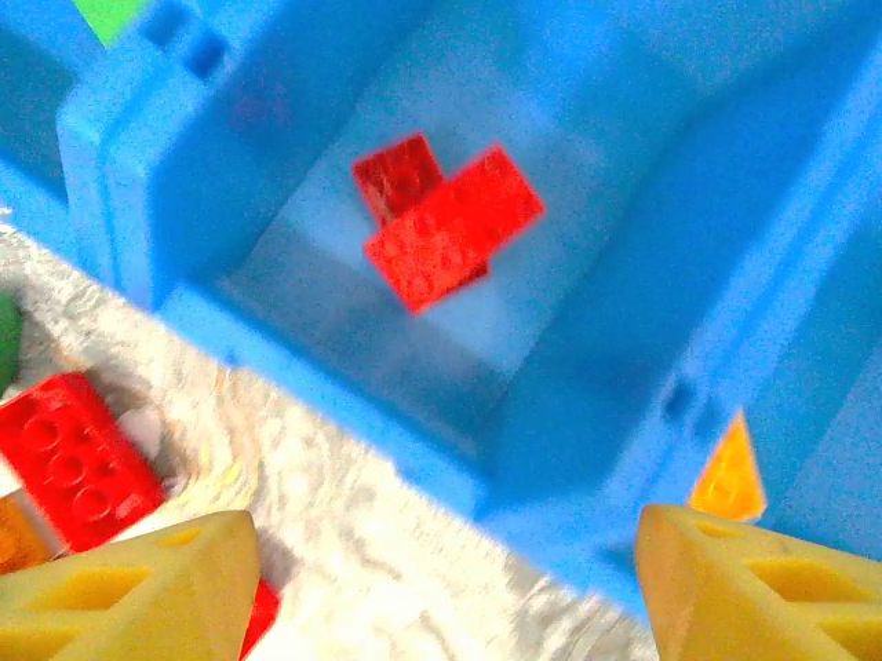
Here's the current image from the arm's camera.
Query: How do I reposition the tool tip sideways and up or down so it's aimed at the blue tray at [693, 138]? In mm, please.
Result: right 110 / up 48
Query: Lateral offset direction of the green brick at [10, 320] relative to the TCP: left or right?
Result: left
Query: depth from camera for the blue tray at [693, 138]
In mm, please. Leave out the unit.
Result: 235
